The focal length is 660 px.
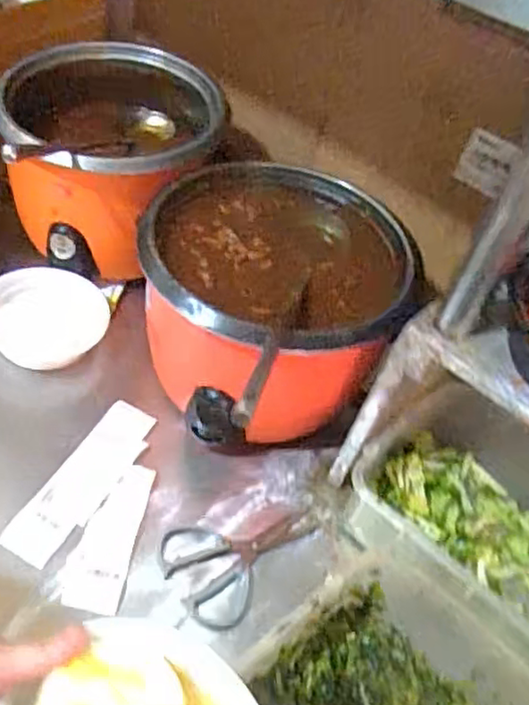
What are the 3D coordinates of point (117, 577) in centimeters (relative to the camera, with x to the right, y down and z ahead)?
(-15.6, 23.7, 65.0)

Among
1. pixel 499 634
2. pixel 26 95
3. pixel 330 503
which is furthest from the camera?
pixel 26 95

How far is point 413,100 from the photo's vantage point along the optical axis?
2.978 feet

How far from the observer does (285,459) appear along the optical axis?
804mm

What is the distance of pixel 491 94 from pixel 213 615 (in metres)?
0.680

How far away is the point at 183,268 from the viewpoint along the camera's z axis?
700 millimetres

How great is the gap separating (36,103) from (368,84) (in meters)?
0.452

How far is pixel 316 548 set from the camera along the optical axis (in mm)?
728

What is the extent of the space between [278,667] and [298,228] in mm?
476

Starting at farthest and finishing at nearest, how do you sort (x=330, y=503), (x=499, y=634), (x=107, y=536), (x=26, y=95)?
(x=26, y=95) → (x=330, y=503) → (x=107, y=536) → (x=499, y=634)

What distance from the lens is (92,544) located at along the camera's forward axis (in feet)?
2.191

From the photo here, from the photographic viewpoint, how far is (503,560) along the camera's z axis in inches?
29.72

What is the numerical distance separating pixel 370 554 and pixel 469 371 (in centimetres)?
19.6

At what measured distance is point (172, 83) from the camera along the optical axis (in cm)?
93.9

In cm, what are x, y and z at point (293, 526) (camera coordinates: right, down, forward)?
(2.7, 19.9, 73.1)

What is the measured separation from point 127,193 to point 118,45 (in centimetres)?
25.3

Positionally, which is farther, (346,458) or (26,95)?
(26,95)

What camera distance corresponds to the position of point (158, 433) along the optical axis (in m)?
0.791

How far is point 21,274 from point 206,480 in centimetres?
37.4

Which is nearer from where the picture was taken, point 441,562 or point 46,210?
point 441,562

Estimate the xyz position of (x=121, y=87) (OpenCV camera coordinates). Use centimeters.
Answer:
(-20.9, -36.9, 93.5)

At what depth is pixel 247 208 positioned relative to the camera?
2.582ft

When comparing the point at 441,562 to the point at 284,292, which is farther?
the point at 284,292
